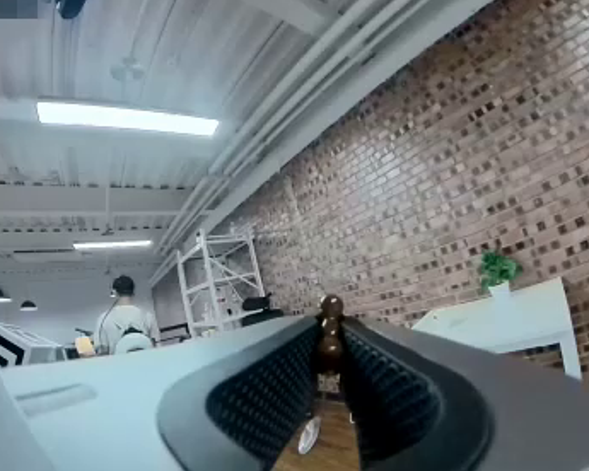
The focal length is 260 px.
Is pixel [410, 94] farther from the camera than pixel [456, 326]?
Yes
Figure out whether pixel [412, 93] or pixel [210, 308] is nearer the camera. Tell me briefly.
Pixel [412, 93] is the nearer one.
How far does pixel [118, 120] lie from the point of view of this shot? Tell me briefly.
Its depth is about 137 cm.
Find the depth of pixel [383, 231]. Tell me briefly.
Approximately 174 cm.
